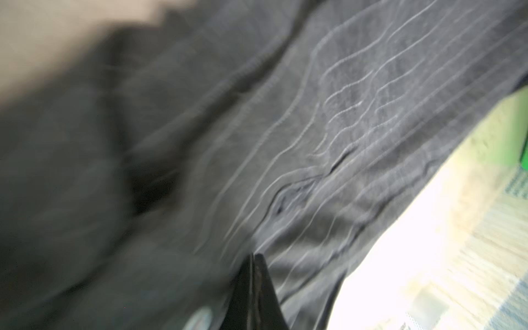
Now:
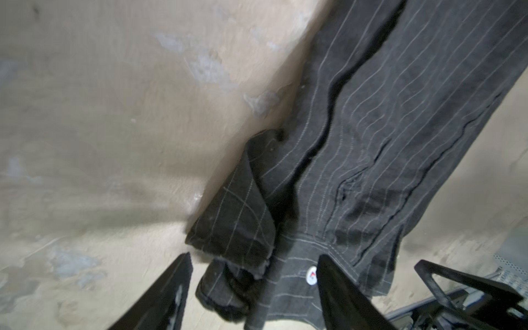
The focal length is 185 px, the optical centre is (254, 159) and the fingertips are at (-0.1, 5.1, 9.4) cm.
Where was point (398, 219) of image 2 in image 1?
[343, 259]
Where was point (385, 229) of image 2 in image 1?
[326, 269]
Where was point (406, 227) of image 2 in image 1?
[350, 271]
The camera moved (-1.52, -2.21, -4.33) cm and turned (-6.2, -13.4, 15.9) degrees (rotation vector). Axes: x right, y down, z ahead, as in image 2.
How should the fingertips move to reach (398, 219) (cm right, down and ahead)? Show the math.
Same point in image 1: (343, 259)
Lens distortion: small
Without the rotation = (343, 259) rotated by (6.2, 13.4, -15.9) degrees = (424, 212)
Disparity in x = 424 - 398 = 26 px
Pixels from centre = 424 - 254 = 170 px
Depth = (focal length * move right - pixels from centre * move ahead) / disparity = (185 * (-1.52) - 170 * (-4.33)) / 26 = (-281.2 - (-736.1)) / 26 = 454.9 / 26 = 17.5 cm
Right of the camera: about 13.7 cm
Down from the camera: about 5.3 cm
From the fingertips = (right, down, depth) - fingertips = (13.7, 5.3, 17.5) - (-0.1, 5.1, 9.4) = (13.8, 0.2, 8.1) cm
Is that point where the fingertips would close? no
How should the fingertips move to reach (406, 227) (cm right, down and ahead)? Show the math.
Same point in image 1: (350, 271)
Lens distortion: small, but non-square pixels can throw off triangulation
Estimated depth: about 20.2 cm
Right of the camera: about 16.8 cm
Down from the camera: about 7.0 cm
From the fingertips = (right, down, depth) - fingertips = (16.8, 7.0, 20.2) - (-0.1, 5.1, 9.4) = (16.9, 1.9, 10.8) cm
Is that point where the fingertips would close? no
